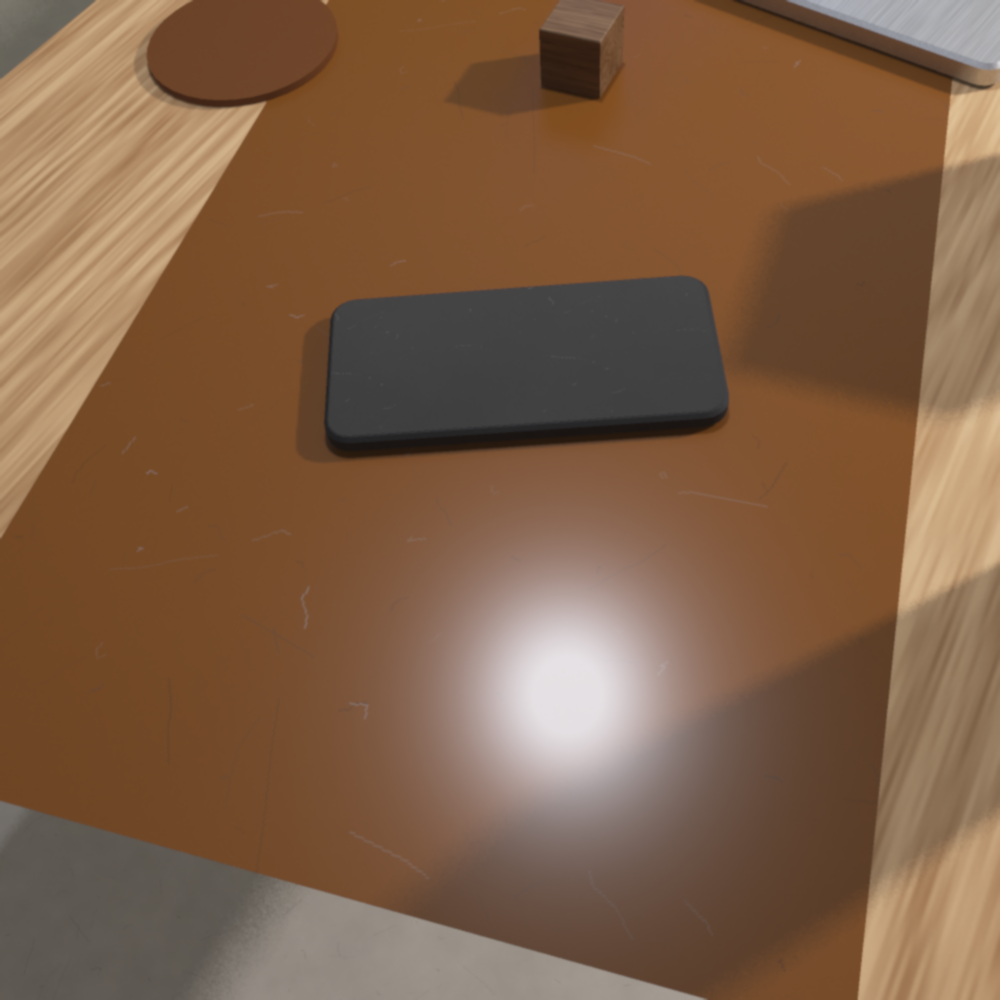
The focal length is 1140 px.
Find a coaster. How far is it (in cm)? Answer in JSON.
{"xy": [241, 49], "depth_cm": 56.1}
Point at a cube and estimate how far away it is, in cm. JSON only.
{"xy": [581, 46], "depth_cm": 51.0}
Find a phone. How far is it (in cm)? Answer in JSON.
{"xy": [523, 364], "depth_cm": 43.0}
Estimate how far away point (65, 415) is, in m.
0.441
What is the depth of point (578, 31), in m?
0.509
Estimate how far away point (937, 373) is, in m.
0.426
